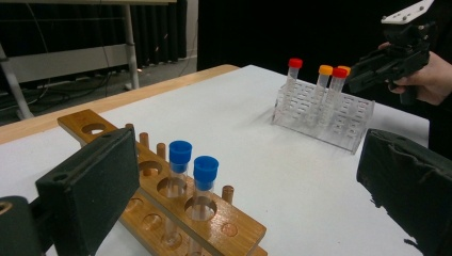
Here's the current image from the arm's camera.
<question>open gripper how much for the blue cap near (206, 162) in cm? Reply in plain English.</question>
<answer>roughly 1.4 cm</answer>
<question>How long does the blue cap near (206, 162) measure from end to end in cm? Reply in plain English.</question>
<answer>Somewhere around 2.2 cm.</answer>
